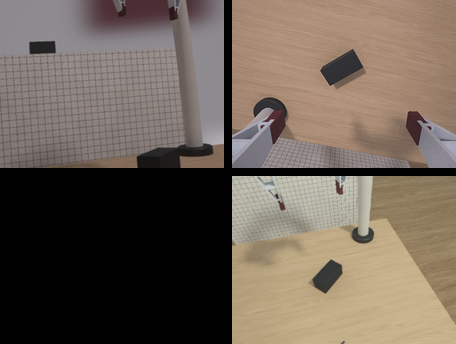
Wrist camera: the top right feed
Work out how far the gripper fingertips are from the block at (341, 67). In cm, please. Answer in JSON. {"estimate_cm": 25.7}
